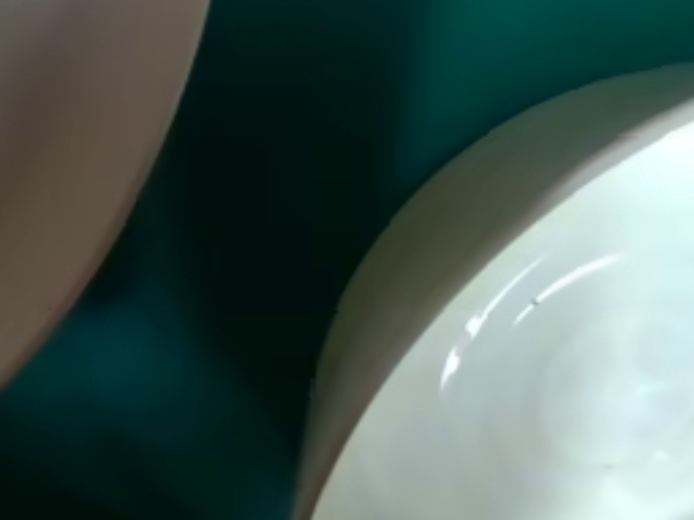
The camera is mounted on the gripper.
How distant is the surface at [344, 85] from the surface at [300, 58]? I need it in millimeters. I'd say 7 millimeters.
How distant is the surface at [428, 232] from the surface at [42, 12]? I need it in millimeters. I'd say 52 millimeters.
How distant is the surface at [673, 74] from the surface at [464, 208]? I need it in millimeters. I'd say 34 millimeters.
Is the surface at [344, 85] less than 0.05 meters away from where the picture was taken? no
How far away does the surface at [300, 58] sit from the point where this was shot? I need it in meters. Looks like 0.111 meters.
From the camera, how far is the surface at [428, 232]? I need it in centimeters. That's 10.6 centimeters.
